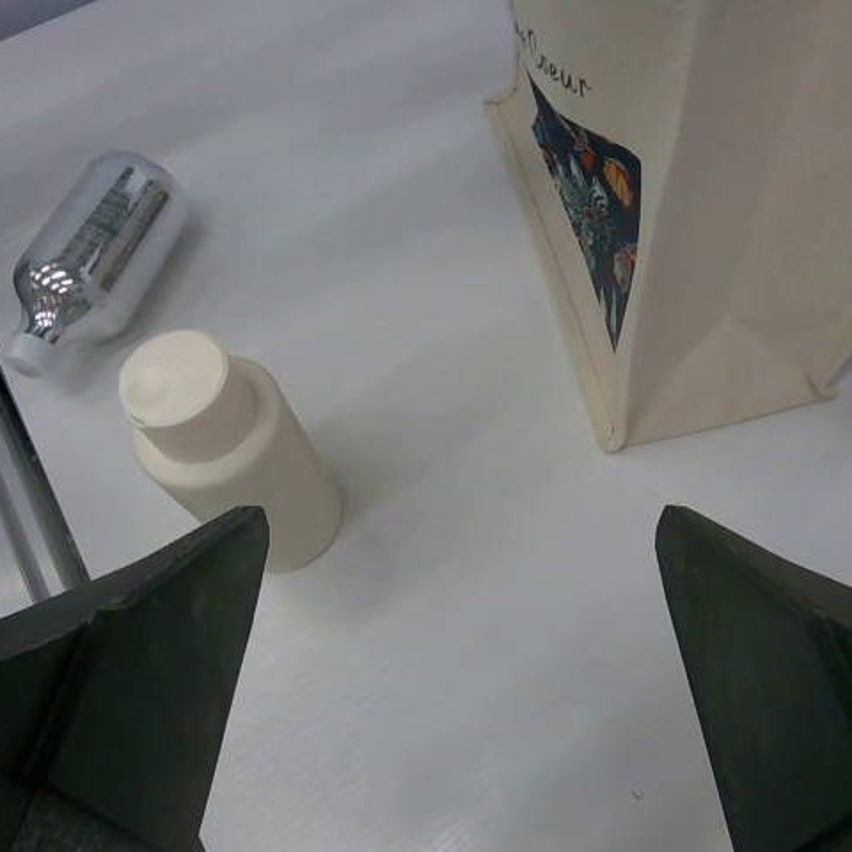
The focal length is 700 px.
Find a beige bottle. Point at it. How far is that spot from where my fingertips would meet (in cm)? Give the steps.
Where the fingertips would meet: pixel (458, 524), depth ~ 14.9 cm
Beige bottle: pixel (229, 453), depth ~ 29.7 cm
Forward = object depth - fingertip depth = 29.7 - 14.9 = 14.8 cm
Right of the fingertips ~ -10.0 cm
Down from the fingertips ~ -1.1 cm
Straight-line distance = sqrt(forward**2 + right**2 + down**2) = sqrt(14.8**2 + (-10.0)**2 + (-1.1)**2) = 17.9 cm
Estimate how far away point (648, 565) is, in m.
0.386
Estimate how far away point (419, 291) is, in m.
0.491
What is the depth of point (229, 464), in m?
0.297
